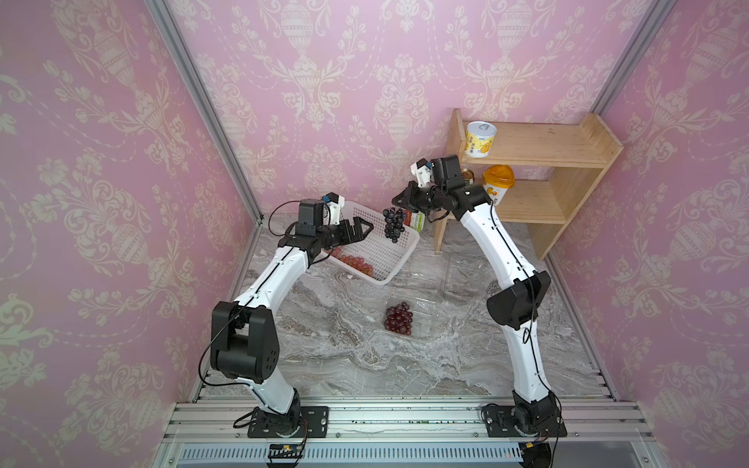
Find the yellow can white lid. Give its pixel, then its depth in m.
(479, 136), 0.728 m
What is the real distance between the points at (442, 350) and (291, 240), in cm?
55.8
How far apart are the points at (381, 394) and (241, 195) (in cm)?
88.3
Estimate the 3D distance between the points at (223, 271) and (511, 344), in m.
0.934
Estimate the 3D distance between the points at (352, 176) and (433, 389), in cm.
77.1
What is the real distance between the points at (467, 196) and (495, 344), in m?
0.510
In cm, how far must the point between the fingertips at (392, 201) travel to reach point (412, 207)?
10.1
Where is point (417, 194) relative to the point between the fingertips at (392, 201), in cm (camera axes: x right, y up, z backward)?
6.2, 0.4, 9.1
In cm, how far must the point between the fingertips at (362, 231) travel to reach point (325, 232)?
15.3
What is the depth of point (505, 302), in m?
0.576
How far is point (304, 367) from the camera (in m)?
0.846
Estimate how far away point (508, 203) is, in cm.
96.5
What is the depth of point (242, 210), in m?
1.152
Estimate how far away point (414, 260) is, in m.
1.086
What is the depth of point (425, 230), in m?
1.180
